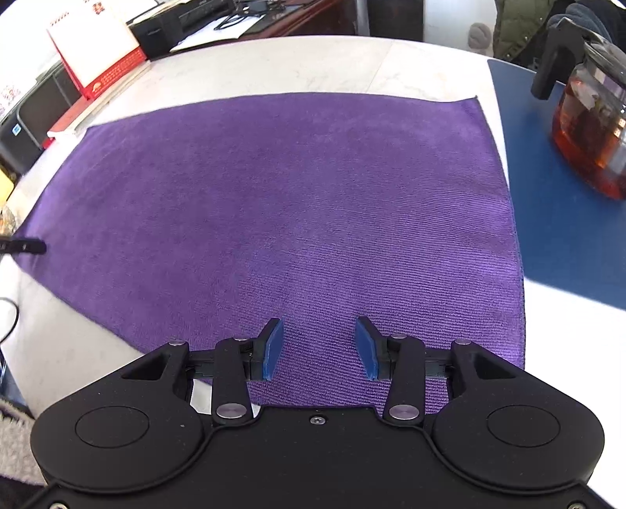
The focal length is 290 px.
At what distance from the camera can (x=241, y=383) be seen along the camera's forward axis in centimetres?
6.8

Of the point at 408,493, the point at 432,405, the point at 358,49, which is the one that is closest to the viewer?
the point at 408,493

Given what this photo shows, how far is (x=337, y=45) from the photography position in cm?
37.8

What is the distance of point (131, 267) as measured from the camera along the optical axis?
8.56 inches

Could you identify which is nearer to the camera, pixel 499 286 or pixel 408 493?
pixel 408 493

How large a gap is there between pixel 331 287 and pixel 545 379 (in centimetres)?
15.5

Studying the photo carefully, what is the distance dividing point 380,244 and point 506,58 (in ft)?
3.634

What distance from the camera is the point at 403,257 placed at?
0.608 ft

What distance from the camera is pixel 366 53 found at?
1.143ft

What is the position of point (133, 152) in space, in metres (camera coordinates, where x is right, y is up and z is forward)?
(-0.244, 0.138, 0.314)

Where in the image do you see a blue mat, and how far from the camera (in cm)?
[555,219], 17.8 cm

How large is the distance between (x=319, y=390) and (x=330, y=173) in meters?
0.163

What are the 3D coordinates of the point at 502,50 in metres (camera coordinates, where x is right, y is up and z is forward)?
(0.684, 0.764, 0.714)

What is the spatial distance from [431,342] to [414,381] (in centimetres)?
9.8

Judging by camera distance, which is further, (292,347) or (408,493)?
(292,347)

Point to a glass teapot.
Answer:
(590, 129)

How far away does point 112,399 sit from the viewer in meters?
0.050

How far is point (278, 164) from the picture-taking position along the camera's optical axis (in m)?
0.245

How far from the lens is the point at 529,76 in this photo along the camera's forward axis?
0.290 meters
